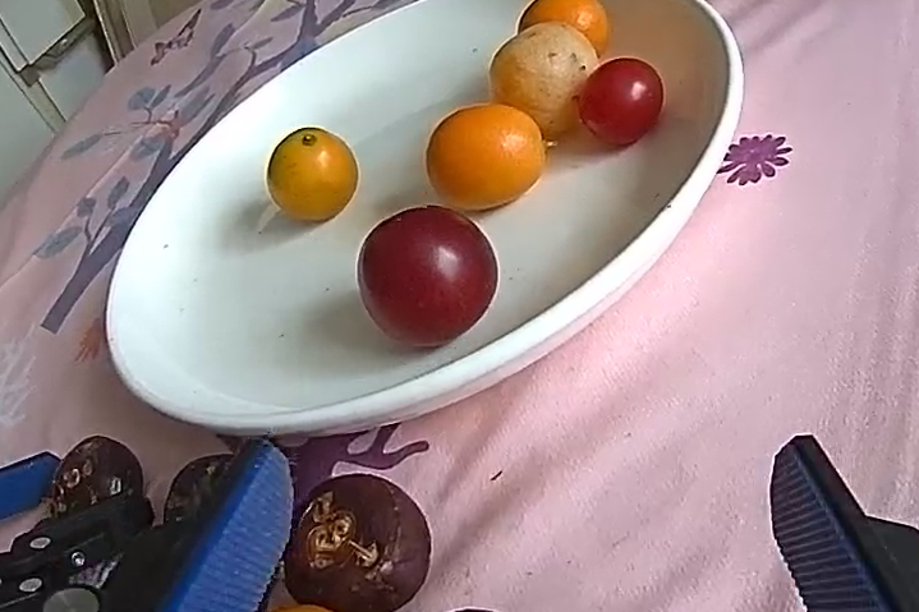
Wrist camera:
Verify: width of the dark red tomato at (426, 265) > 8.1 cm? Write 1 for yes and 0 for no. 0
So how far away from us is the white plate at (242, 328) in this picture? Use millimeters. Its depth is about 282 mm.
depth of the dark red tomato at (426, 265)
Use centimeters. The camera is 21.7 cm from the dark red tomato at (426, 265).
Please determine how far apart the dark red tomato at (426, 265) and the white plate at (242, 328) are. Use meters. 0.106 m
